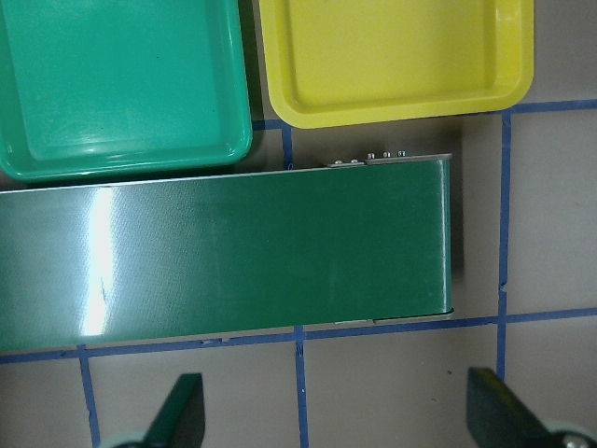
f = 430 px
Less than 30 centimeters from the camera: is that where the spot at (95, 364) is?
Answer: nope
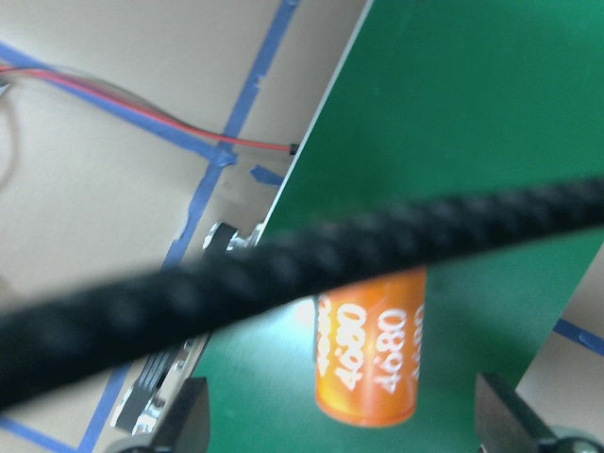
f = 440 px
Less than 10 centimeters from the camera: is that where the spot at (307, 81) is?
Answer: nope
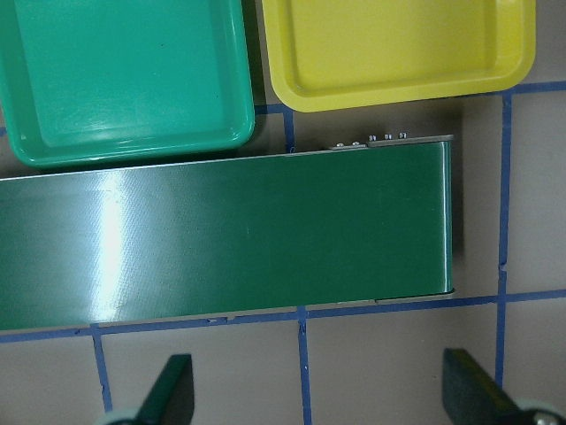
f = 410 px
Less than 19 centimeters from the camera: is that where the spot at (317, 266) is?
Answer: nope
